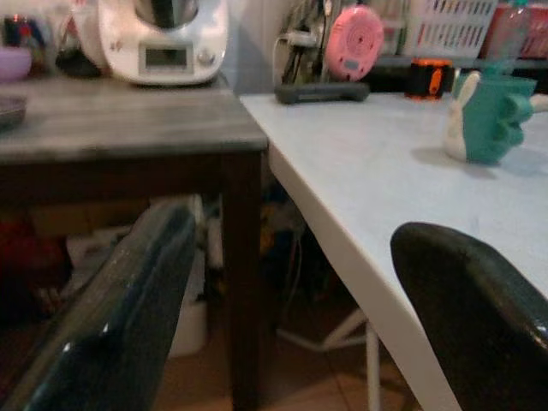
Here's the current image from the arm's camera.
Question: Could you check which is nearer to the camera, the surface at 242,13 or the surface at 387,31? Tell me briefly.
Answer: It's the surface at 387,31.

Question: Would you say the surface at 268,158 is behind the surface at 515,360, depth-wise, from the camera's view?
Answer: yes

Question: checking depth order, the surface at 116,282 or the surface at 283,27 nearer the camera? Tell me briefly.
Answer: The surface at 116,282, it seems.

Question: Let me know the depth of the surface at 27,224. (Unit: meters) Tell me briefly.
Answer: Looks like 0.935 metres.

